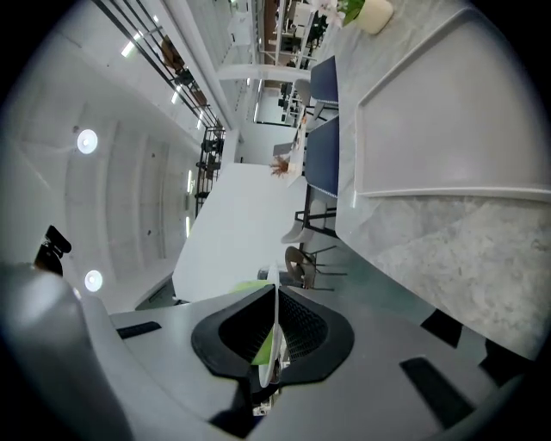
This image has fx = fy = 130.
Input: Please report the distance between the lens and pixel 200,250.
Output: roughly 2.94 metres
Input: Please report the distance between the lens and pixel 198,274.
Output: roughly 2.99 metres
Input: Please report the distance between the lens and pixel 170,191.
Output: roughly 4.66 metres
